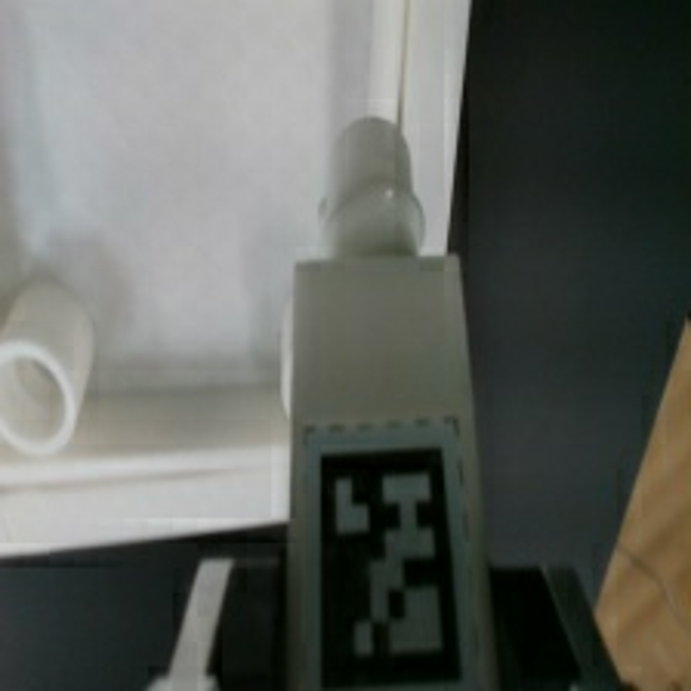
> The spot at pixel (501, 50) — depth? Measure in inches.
7.8 inches
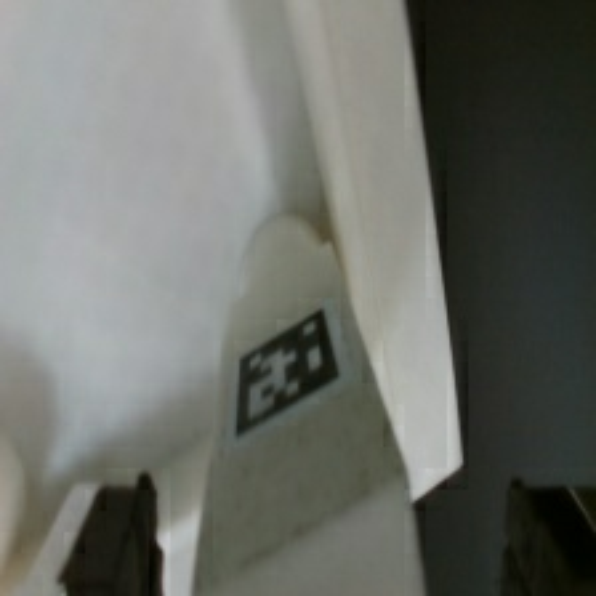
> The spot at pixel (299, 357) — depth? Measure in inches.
3.4 inches
